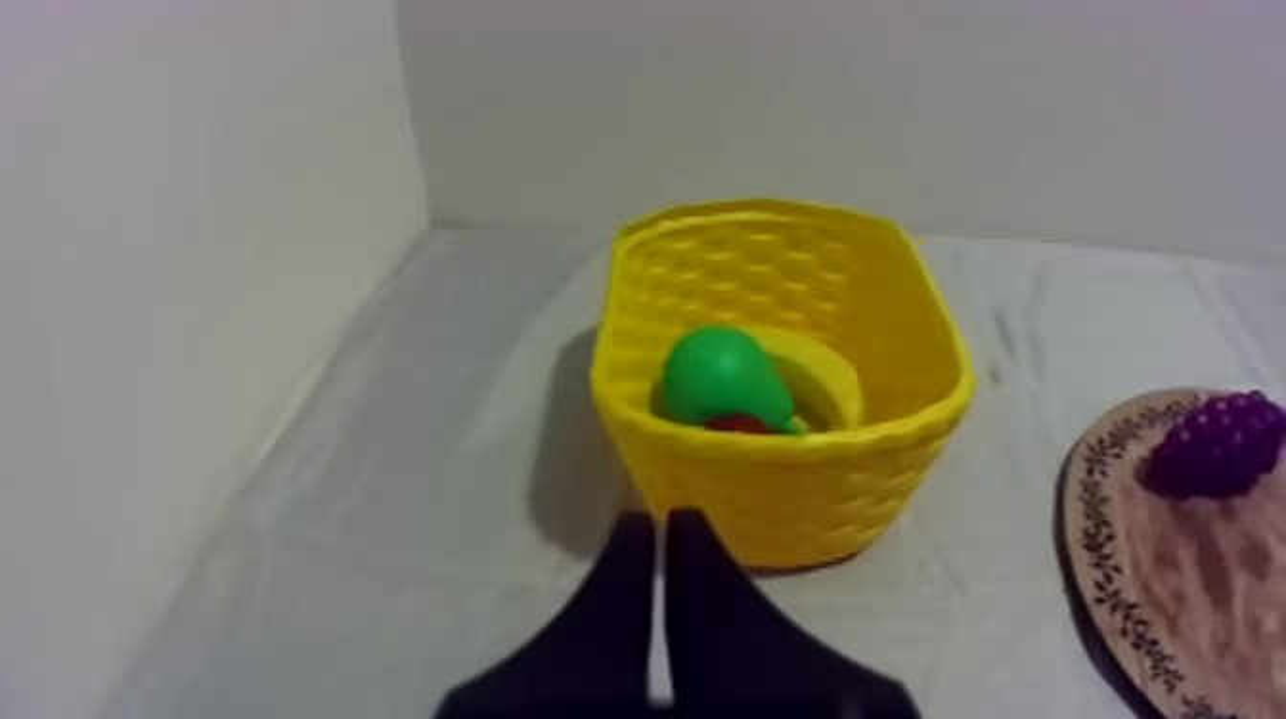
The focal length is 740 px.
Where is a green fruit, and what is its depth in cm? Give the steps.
Pixel: (720, 381)
Endpoints: (662, 371), (784, 383)
Size in pixels = √((784 − 662)² + (383 − 371)²) = 123 px
True size ≈ 7.5 cm
Distance from the camera = focal length × true size / size in pixels = 740 × 7.5 / 123 = 45.1 cm
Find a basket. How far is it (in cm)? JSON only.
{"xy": [800, 268], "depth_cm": 50.5}
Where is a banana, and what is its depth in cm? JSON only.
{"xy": [820, 375], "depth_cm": 46.5}
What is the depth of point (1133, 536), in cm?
35.9
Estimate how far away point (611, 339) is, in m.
0.40
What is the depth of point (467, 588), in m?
0.39
